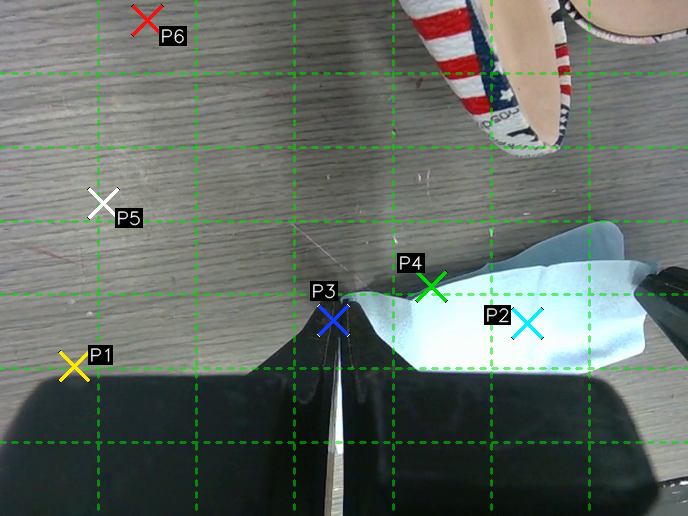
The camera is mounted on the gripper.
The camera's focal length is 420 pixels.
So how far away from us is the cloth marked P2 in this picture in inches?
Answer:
6.4in
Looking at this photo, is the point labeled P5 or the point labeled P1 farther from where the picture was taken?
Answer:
The point labeled P1
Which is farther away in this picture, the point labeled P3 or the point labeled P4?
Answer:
The point labeled P4
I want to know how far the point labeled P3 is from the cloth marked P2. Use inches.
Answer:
3.4in
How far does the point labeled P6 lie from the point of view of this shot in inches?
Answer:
4.1in
